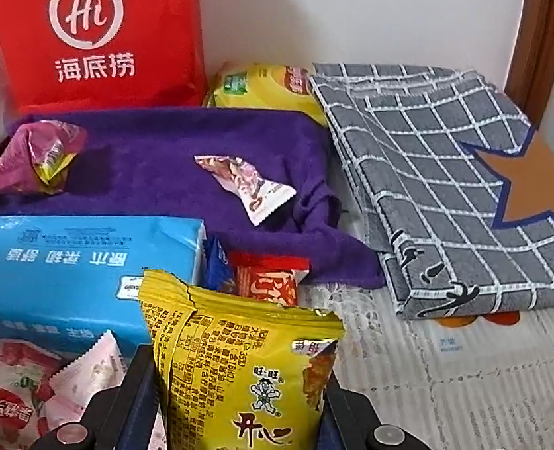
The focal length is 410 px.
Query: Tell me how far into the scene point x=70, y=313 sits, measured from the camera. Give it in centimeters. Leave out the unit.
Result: 18.4
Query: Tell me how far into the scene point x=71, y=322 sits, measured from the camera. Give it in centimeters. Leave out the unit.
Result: 18.2
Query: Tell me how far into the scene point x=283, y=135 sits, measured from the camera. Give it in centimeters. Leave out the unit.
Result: 41.3
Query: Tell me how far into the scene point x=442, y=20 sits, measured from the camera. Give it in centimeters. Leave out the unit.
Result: 48.4
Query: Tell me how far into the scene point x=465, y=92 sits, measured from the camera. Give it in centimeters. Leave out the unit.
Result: 43.5
